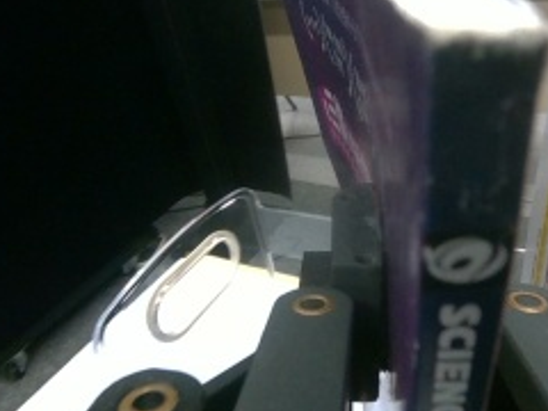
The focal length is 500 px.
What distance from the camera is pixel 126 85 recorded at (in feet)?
4.59

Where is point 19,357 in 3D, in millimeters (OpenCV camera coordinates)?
(-637, 384, 1371)

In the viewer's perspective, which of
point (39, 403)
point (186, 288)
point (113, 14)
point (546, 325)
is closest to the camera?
point (546, 325)

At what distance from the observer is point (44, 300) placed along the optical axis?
1385 millimetres

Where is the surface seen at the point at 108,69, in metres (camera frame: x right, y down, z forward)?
(-0.421, -0.353, 1.343)

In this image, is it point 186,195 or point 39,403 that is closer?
point 39,403

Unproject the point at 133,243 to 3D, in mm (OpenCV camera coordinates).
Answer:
(-414, 112, 1574)

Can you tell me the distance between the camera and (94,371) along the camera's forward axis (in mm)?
435

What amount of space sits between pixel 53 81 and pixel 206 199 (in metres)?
0.60

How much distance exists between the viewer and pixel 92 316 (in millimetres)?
1499

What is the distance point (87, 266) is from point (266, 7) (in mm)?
976

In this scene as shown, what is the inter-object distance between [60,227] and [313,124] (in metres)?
1.33

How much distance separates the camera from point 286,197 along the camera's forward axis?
170.6 cm

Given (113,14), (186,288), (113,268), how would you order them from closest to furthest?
(186,288) < (113,14) < (113,268)

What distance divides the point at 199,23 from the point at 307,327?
1378 millimetres

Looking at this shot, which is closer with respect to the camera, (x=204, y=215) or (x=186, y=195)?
(x=204, y=215)

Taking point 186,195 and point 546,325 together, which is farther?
point 186,195

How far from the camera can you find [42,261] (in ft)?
4.43

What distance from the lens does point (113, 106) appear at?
4.539 feet

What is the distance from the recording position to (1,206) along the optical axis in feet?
4.03

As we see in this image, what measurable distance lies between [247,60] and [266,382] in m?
1.37

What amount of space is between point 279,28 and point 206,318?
1.50 m

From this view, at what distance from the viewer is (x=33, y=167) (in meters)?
1.26
